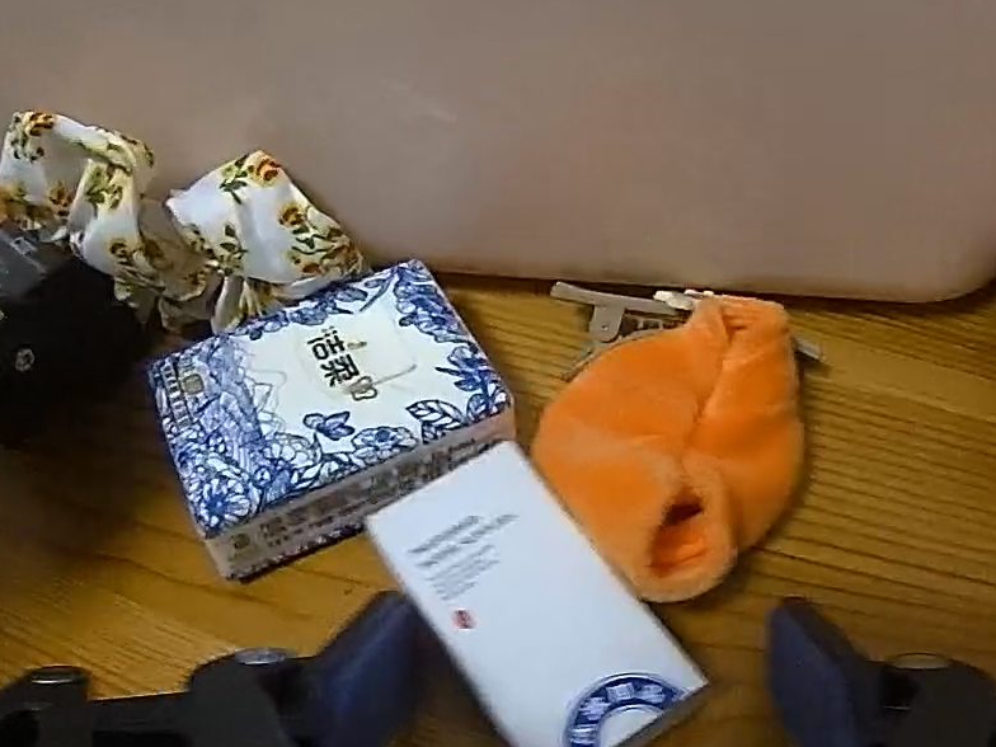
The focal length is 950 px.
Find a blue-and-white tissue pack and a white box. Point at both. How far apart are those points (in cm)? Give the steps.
Blue-and-white tissue pack: pixel (336, 399), depth ≈ 17.3 cm
White box: pixel (539, 628), depth ≈ 15.0 cm
Offset in the image plane ≈ 5.4 cm
Depth offset = 17.3 − 15.0 = 2.3 cm
Distance = √(offset in the image plane² + depth offset²) = √(5.4² + 2.3²) = 5.9 cm
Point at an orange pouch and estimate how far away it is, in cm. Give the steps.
Pixel: (691, 437)
Opposite edges: (581, 528), (796, 360)
Size in pixels = √((796 − 581)² + (528 − 360)²) = 273 px
Physical size ≈ 5.1 cm
Depth = focal length × physical size / size in pixels = 950 × 5.1 / 273 = 17.7 cm
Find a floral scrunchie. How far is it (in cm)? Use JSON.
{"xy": [158, 221], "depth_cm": 17.9}
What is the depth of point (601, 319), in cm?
20.2
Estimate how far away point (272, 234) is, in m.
0.179
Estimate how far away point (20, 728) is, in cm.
7.5
